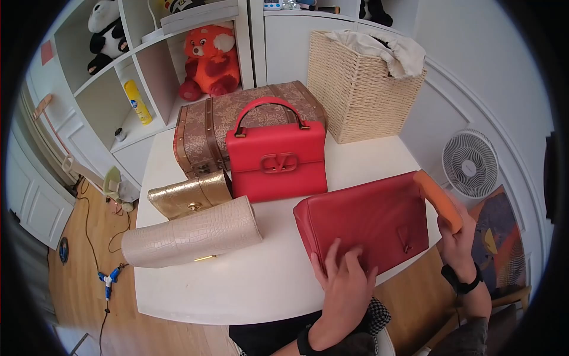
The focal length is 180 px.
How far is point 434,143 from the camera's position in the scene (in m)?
1.401

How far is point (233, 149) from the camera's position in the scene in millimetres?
320

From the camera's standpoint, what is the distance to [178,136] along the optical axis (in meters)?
0.362

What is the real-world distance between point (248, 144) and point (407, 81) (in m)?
0.471

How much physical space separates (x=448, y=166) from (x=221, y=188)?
0.993 meters

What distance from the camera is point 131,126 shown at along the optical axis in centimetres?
60.0

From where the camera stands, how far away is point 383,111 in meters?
0.457

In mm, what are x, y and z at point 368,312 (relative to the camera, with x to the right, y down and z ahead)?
(275, 427, 408)

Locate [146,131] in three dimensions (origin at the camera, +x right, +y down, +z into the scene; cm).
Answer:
(-55.4, -18.9, 56.7)

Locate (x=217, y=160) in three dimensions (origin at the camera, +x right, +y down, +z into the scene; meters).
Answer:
(-0.148, -0.040, 0.399)

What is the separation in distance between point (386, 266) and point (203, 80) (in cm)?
84.1

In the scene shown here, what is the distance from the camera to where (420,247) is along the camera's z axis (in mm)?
292

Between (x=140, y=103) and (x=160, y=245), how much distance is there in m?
0.658

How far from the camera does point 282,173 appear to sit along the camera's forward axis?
36.3 cm

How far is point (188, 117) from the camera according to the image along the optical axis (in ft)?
1.319

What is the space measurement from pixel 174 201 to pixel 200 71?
1.811 feet

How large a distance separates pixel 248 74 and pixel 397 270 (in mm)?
723

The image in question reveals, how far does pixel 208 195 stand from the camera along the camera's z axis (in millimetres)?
322
